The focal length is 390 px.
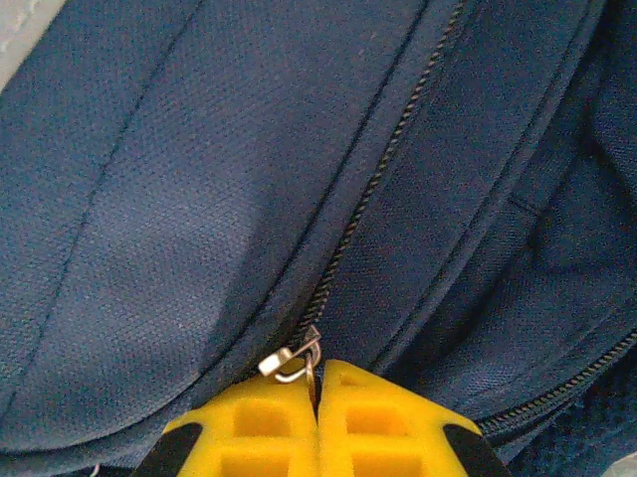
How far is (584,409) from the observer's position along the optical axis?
0.146 meters

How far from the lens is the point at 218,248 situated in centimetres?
7.1

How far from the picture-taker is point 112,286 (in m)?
0.071

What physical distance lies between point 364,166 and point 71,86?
0.055m

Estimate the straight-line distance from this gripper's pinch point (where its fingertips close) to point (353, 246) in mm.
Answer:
34

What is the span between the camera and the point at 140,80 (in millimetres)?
68

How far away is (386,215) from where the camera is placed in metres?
0.102

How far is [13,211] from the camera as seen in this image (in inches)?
2.71

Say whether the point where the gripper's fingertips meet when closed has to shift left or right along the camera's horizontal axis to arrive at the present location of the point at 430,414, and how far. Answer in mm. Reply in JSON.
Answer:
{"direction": "right", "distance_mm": 18}

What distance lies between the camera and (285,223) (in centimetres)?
7.4

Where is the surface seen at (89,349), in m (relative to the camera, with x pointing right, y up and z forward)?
(-0.044, -0.022, 0.073)

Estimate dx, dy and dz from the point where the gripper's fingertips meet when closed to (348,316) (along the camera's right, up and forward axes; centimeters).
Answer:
(0.7, 1.4, 0.9)

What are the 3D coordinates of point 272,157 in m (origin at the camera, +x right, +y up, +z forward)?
(-0.009, 0.014, 0.070)

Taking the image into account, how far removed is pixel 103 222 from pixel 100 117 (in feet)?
0.061

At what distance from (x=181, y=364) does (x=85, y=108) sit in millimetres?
50

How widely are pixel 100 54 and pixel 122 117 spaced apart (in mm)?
12

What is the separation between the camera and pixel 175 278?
7.2cm

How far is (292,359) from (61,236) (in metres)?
0.050

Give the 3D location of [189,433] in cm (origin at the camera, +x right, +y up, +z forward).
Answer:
(-2.1, -3.1, 6.0)

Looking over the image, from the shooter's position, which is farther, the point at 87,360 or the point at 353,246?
the point at 353,246

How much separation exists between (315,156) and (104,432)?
6.7 cm

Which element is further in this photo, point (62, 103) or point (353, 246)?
point (353, 246)

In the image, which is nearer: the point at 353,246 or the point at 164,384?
the point at 164,384

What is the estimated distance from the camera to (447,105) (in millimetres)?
102
